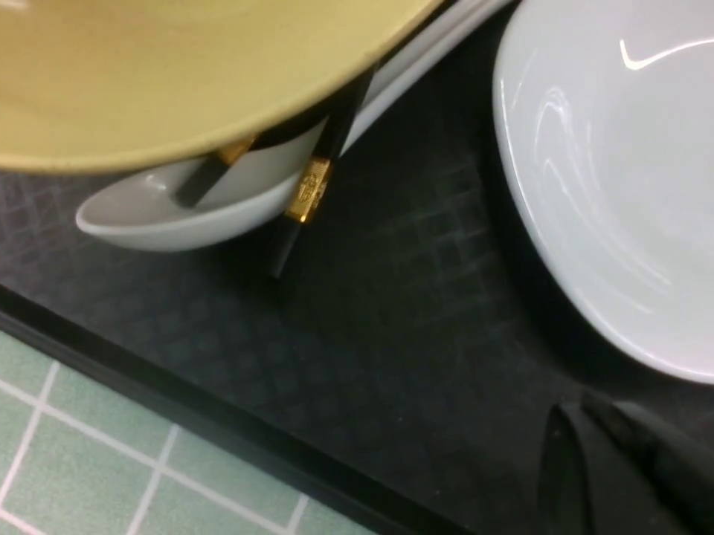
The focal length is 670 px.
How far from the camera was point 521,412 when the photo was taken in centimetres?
20.3

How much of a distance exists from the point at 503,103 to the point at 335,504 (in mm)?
129

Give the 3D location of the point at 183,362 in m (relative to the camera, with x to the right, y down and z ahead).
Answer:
(-0.057, 0.032, 0.222)

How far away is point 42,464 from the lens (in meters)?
0.226

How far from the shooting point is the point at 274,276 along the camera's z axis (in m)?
0.221

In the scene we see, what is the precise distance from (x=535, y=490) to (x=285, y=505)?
7.6 cm

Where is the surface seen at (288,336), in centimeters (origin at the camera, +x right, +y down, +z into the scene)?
(-2.2, 2.3, 21.8)

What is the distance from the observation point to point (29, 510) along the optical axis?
224mm

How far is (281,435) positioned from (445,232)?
0.273 feet

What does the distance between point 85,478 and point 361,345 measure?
10.3cm

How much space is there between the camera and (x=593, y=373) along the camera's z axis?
0.201 metres

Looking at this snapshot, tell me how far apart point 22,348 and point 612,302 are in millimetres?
192

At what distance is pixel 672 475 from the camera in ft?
0.293

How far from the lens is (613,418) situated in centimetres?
10.3

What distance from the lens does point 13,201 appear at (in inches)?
9.48

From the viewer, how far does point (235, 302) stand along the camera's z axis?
22.3 centimetres

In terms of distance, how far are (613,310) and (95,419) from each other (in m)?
0.166

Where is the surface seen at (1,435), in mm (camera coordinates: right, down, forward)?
(-122, 58, 230)
